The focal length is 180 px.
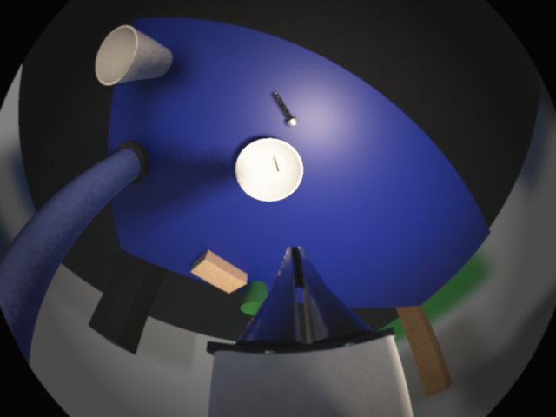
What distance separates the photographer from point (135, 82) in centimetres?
20.3

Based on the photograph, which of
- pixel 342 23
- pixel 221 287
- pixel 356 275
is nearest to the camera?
pixel 221 287

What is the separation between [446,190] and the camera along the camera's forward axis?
0.347m

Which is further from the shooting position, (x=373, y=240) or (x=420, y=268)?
(x=420, y=268)

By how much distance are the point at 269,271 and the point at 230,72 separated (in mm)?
456

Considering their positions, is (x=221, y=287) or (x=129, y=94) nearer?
(x=129, y=94)

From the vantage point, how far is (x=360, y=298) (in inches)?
23.53

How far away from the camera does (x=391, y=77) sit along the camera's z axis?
2.929ft

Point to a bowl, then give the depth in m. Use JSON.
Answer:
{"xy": [264, 169], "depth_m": 0.313}

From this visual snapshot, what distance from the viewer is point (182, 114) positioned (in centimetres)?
25.2

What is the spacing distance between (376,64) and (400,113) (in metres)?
1.103

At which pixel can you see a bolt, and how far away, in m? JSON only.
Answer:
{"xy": [286, 112], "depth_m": 0.251}

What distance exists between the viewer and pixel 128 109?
0.750 ft

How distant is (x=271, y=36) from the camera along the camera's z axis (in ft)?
0.627

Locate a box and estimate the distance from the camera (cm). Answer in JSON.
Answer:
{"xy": [219, 272], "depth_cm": 41.9}

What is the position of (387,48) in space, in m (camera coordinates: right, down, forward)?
(0.775, -1.131, 0.765)

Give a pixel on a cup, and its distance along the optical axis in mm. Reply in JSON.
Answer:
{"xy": [139, 66], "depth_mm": 131}

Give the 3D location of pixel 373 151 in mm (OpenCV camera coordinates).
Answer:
(180, -107, 299)

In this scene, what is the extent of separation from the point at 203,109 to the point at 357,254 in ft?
1.578

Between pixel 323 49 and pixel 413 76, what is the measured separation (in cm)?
74.6

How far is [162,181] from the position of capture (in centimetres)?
31.7
